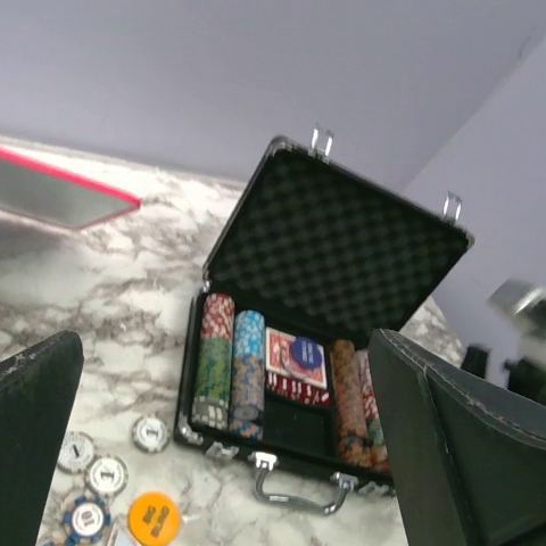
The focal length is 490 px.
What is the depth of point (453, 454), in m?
0.09
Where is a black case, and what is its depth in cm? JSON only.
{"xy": [332, 255], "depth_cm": 64.3}
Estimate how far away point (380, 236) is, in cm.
63.0
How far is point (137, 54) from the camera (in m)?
0.66
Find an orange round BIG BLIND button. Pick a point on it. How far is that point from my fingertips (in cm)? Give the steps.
Where the fingertips would meet: pixel (227, 341), depth ~ 14.9 cm
Orange round BIG BLIND button: pixel (155, 511), depth ~ 46.2 cm
Ahead = object depth - fingertip depth = 46.2 - 14.9 = 31.3 cm
Right of the fingertips ~ -8.3 cm
Down from the fingertips ~ 20.0 cm
Straight-line distance = sqrt(ahead**2 + right**2 + down**2) = sqrt(31.3**2 + (-8.3)**2 + 20.0**2) = 38.1 cm
